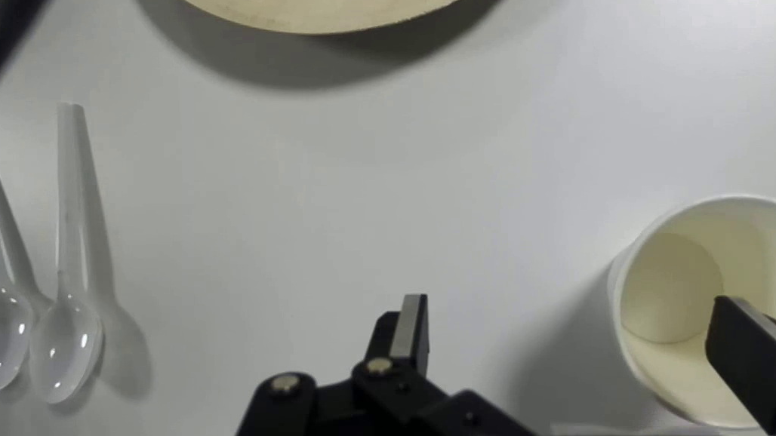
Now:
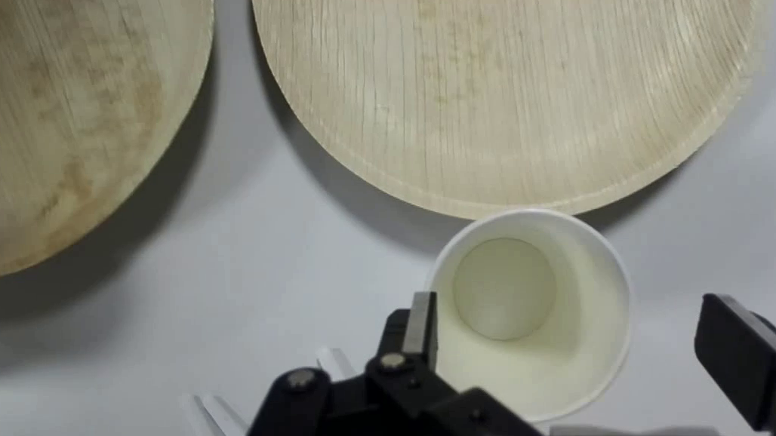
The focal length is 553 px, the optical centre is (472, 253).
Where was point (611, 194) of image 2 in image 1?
[333, 22]
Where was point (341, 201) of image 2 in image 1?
out of view
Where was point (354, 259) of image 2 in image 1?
[117, 20]
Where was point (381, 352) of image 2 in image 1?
on the gripper
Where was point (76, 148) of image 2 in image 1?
out of view
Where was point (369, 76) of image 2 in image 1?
out of view
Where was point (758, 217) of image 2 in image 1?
[494, 115]
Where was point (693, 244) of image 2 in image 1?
[423, 118]
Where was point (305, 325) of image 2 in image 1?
[58, 64]
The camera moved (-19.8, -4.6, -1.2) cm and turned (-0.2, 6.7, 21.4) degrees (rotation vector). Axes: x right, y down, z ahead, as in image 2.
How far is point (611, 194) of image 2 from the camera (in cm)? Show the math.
In image 1: (333, 22)
Lens distortion: small
Corrected for the turn = (333, 22) rotated by (0.2, -6.7, -21.4) degrees = (183, 91)
Disparity in x = 183 − 611 = -428 px
Pixels from centre = 183 − 472 = -289 px
Depth = (focal length × move right − pixels from centre × move ahead) ÷ disparity = (553 × (-19.8) − (-289) × (-1.2)) ÷ (-428) = (-10949.4 − 346.8) ÷ (-428) = -11296.2 ÷ (-428) = 26.4 cm
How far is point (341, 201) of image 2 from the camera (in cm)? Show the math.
In image 1: out of view, so can't triangulate
Depth ≈ 28.5 cm
